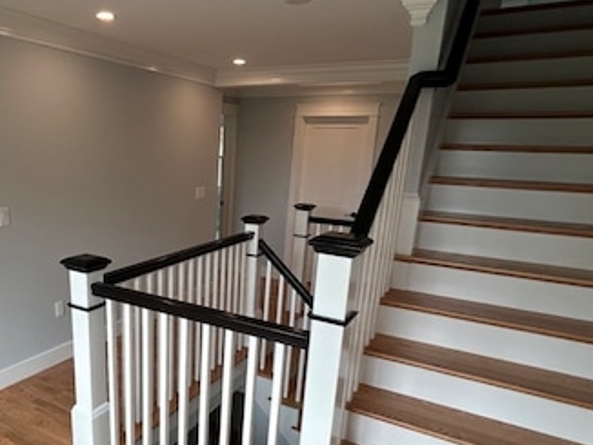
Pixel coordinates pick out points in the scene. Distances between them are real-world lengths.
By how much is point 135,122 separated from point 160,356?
2.41 meters

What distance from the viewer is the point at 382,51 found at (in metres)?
3.81

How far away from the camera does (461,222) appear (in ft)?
8.35

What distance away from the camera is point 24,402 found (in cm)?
244

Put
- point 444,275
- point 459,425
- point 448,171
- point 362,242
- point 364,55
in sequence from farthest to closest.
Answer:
point 364,55 → point 448,171 → point 444,275 → point 459,425 → point 362,242

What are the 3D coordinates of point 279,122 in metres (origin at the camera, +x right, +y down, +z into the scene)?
(-0.31, -1.19, 5.96)

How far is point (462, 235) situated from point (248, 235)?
4.02 ft

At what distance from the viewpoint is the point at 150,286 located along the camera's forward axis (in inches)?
86.4

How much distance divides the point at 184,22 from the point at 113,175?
1.29m

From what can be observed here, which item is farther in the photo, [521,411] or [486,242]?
[486,242]

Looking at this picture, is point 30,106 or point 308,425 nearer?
point 308,425

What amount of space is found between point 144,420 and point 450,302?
1.53 m

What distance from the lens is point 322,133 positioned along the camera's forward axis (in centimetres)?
587

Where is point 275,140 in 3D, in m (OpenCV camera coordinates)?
(-0.35, -0.98, 5.99)

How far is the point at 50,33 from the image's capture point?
2795 mm

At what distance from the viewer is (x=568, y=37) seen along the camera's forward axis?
336 centimetres

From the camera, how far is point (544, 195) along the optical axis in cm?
260

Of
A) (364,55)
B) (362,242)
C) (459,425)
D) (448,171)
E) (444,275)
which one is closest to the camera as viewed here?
(362,242)

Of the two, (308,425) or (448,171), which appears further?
(448,171)

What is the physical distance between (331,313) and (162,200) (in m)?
3.05

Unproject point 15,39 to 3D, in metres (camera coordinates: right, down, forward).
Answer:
(-1.71, -1.11, 2.62)

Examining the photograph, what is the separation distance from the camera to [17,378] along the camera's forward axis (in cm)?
267

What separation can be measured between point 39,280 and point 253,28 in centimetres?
219
